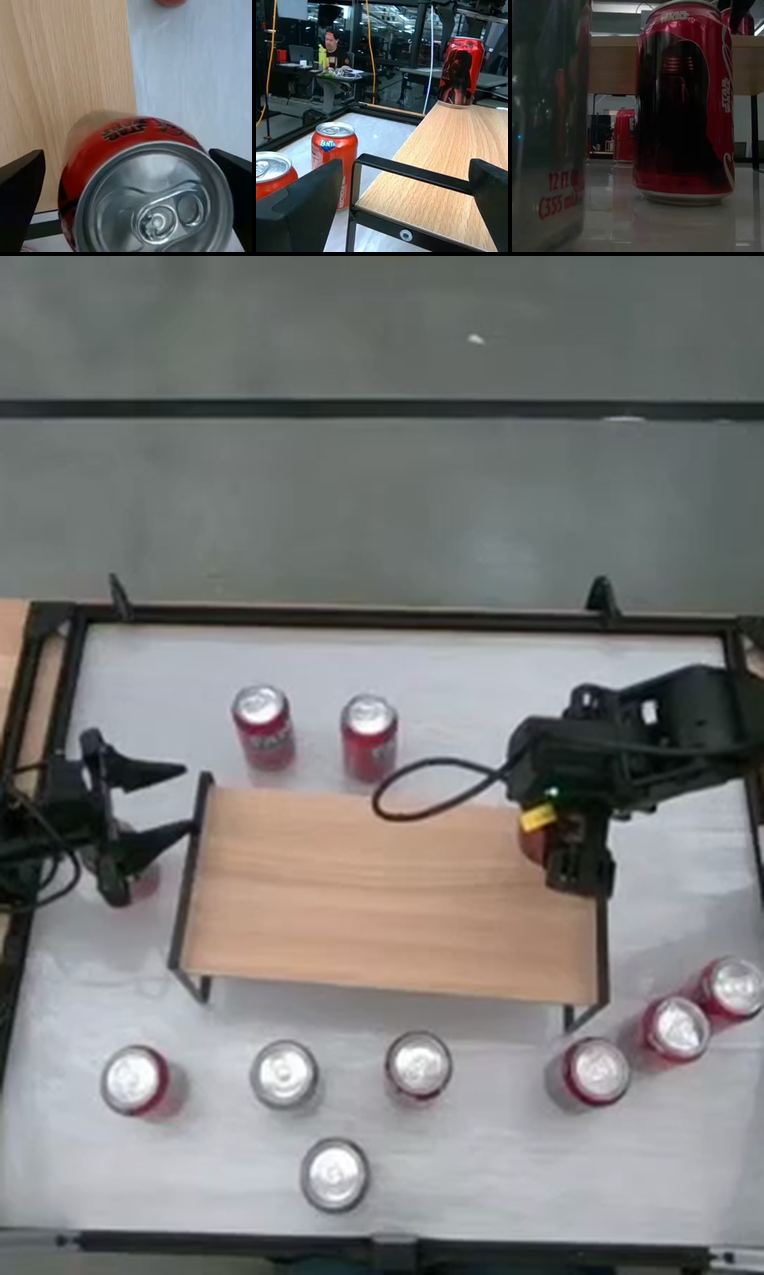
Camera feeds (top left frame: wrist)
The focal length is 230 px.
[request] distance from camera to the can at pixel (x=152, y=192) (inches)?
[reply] 3 inches
